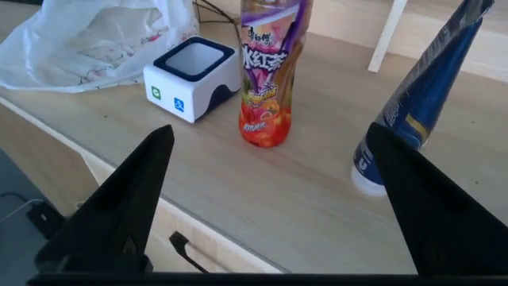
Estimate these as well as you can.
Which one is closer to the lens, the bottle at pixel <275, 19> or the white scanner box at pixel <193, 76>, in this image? The bottle
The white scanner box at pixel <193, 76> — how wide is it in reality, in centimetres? Approx. 13.7 centimetres
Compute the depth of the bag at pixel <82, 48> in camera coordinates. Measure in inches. Approx. 19.8 inches
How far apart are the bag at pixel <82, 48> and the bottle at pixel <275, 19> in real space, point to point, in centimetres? Approx. 46.5 centimetres
